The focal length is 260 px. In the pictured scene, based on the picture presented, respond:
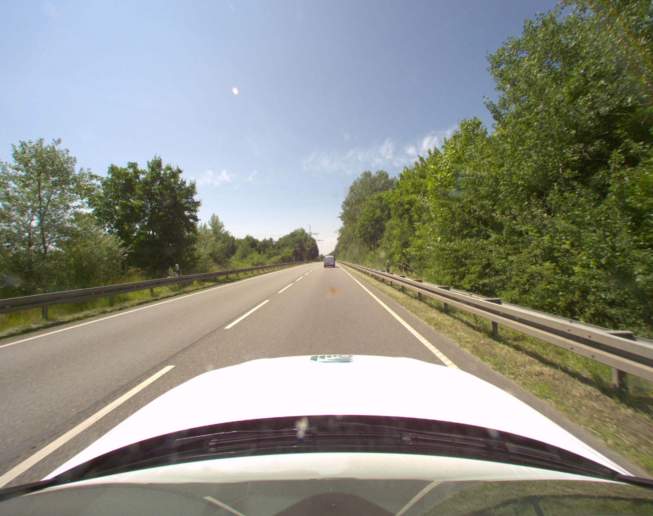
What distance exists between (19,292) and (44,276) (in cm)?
255

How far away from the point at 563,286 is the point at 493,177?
3.49 meters

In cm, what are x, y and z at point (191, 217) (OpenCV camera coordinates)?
(-1056, -315, 2059)

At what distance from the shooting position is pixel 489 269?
783cm

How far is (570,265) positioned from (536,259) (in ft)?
3.58

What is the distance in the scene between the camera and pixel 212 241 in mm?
27771

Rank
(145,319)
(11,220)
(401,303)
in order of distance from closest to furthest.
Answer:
(145,319) → (401,303) → (11,220)

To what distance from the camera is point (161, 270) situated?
17.9 metres

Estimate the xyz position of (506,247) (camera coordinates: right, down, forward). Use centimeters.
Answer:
(476, -27, 690)

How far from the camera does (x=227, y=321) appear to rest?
20.2ft

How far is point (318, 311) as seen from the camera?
744 centimetres

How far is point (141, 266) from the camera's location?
52.3 feet

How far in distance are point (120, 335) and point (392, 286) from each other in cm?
999

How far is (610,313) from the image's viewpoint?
470cm

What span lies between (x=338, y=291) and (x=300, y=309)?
14.6 ft

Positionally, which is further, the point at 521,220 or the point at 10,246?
the point at 10,246

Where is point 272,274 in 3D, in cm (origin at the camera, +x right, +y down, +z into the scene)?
(-507, 156, 2480)

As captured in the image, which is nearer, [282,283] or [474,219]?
[474,219]

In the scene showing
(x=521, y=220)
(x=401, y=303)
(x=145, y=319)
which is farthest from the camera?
(x=401, y=303)

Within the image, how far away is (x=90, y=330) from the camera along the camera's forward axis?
5919 millimetres

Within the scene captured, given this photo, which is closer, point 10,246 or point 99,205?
point 10,246

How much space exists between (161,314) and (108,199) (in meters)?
15.2

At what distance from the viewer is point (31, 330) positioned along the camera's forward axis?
5.92 m
